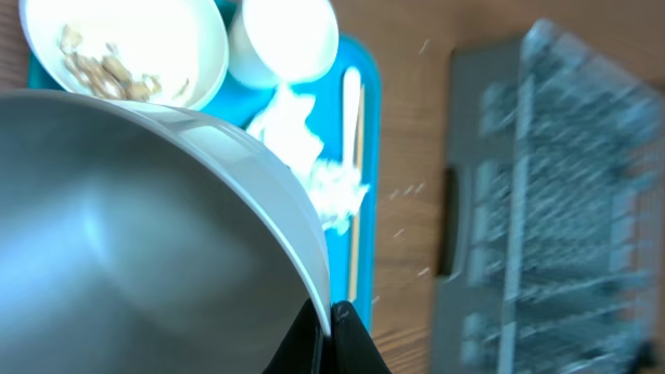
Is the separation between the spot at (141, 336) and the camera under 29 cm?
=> yes
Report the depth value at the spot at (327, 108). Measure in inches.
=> 14.6 in from the camera.
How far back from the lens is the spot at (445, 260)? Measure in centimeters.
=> 48.1 cm or so.
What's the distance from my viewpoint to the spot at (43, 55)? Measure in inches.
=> Looks like 8.2 in.
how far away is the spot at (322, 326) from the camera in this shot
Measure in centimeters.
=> 7.3 cm.
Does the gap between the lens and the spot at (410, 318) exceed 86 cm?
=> no
